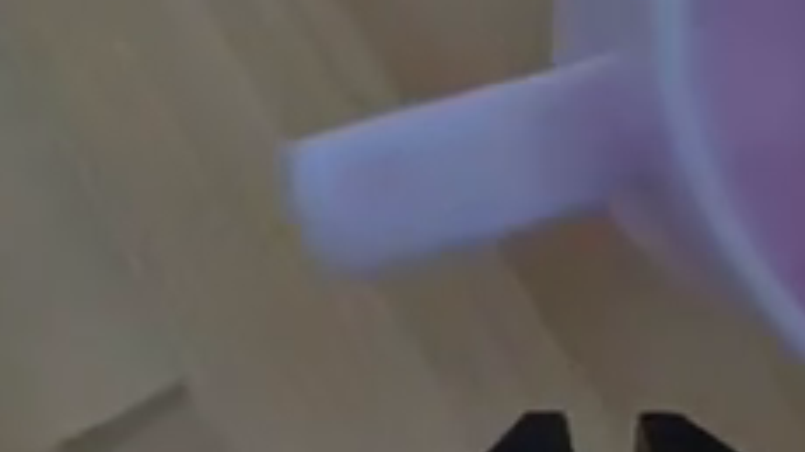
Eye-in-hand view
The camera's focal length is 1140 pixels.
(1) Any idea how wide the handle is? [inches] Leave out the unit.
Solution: 0.5
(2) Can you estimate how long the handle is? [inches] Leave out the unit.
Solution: 1.2
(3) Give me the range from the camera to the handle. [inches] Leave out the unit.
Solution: 4.0
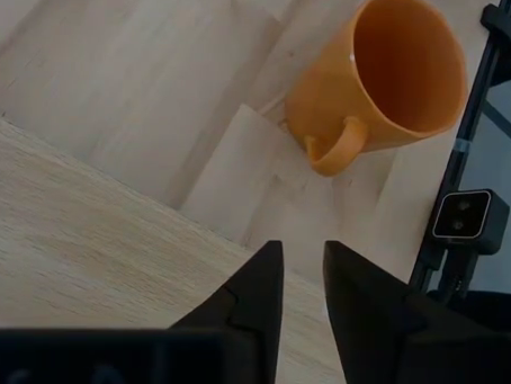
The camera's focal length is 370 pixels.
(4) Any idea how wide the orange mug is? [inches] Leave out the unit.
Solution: 3.0
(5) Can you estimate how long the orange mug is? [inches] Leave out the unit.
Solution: 4.8
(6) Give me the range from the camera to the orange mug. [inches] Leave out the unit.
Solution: 10.4
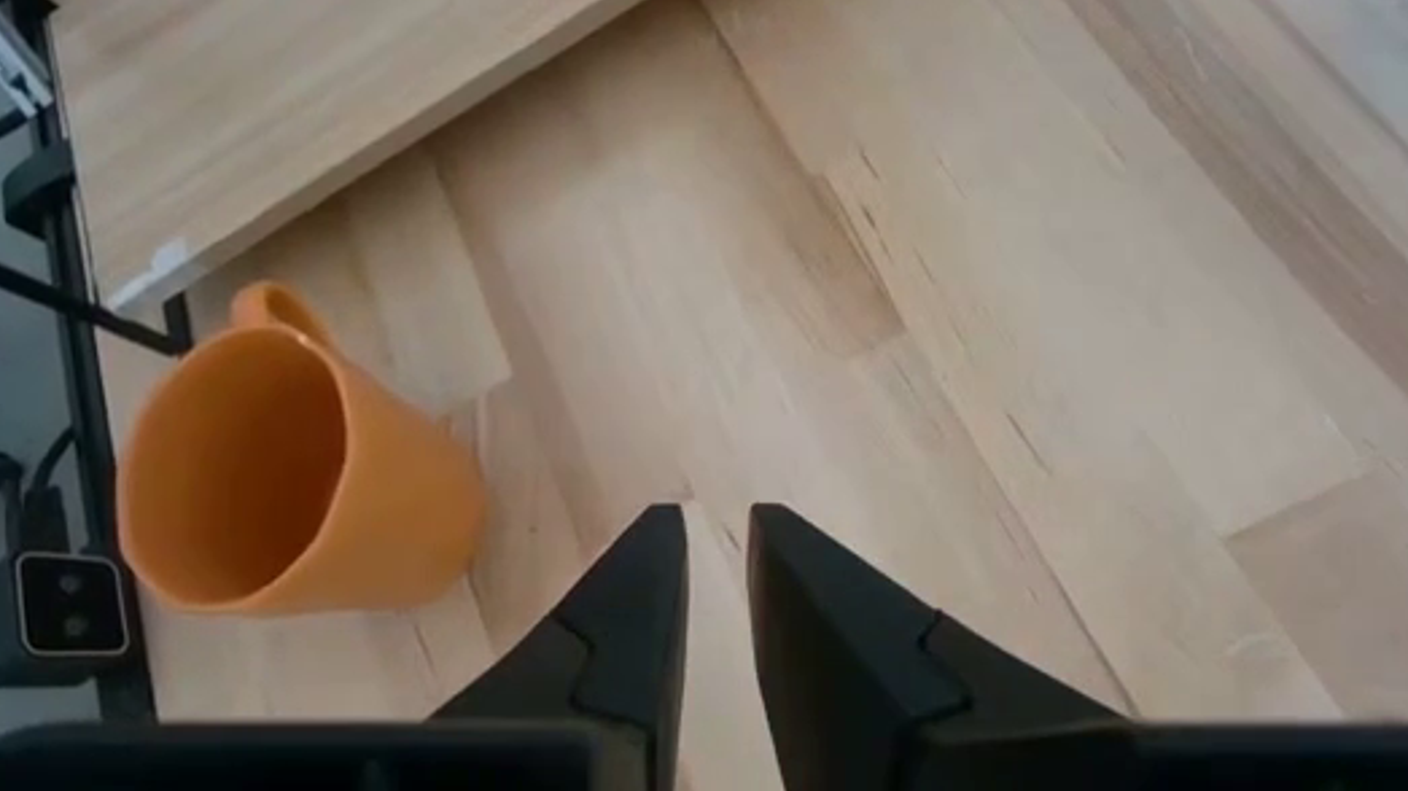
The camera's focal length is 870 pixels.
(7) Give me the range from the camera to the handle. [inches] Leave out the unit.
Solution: 11.5
